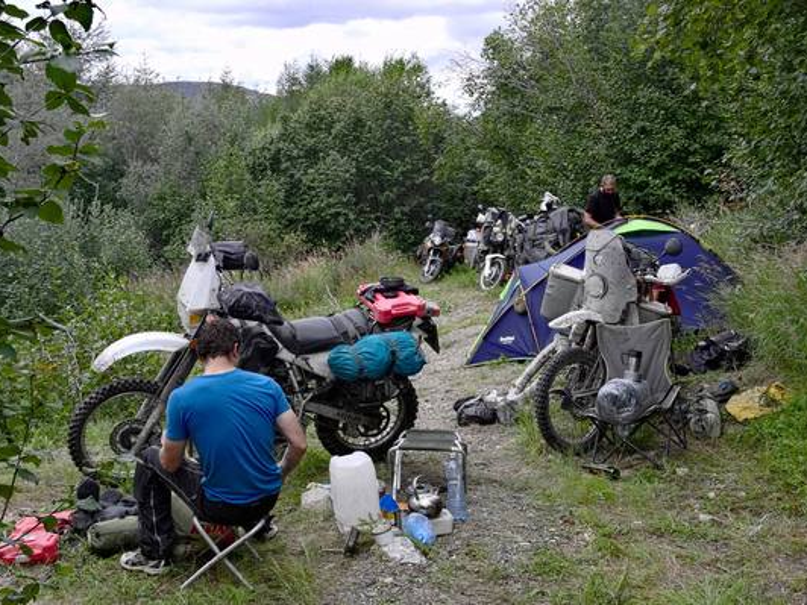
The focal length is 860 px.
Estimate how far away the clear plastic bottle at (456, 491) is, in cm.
459.8
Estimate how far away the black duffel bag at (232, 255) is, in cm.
497.3
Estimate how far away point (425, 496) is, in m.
4.379
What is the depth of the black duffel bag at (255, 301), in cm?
478.1
